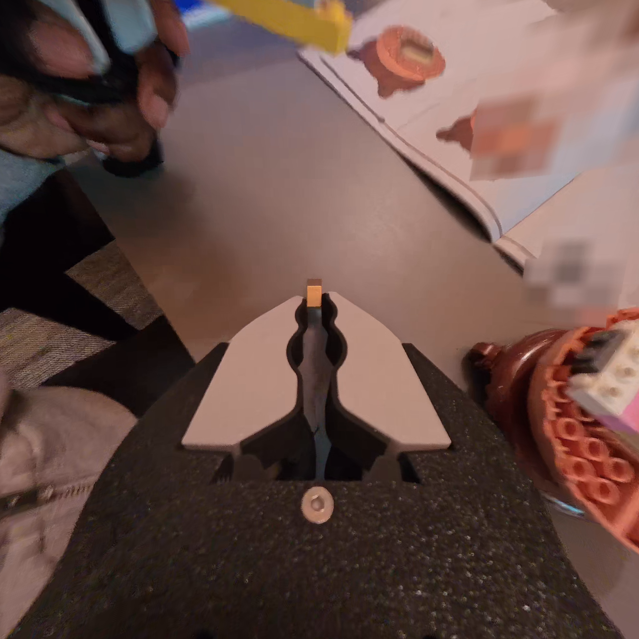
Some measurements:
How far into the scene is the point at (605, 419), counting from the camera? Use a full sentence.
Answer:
Along the camera's viewing axis, the point at (605, 419) is 8.1cm out.
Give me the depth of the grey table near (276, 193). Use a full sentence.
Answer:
By my estimate, the grey table near (276, 193) is 17.2cm from the camera.
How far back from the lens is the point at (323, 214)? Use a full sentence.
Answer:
The distance from the camera to the point at (323, 214) is 16.7cm.
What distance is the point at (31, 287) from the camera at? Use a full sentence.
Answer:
Measured from the camera, the point at (31, 287) is 21.7cm away.
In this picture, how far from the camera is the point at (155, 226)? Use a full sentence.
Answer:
The camera sees the point at (155, 226) at a depth of 16.9cm.
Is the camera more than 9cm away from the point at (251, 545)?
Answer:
No
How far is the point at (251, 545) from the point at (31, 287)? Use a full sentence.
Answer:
In the real scene, the point at (251, 545) and the point at (31, 287) are separated by 28.9cm, point to point.
